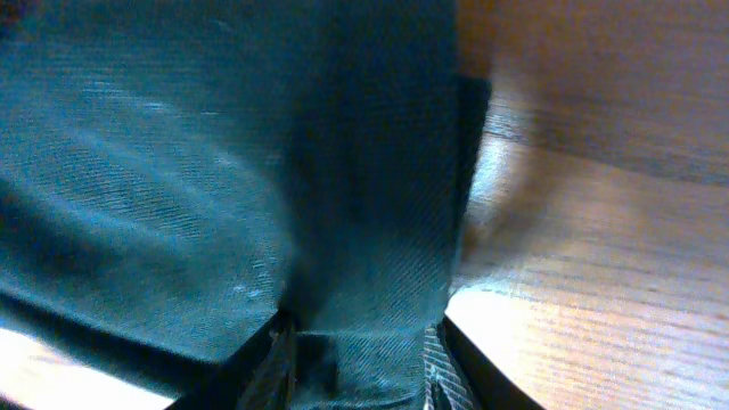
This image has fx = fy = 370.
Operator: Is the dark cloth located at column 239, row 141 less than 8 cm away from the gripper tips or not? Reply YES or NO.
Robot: YES
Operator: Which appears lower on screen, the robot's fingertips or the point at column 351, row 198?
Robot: the robot's fingertips
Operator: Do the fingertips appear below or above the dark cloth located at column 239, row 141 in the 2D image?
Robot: below
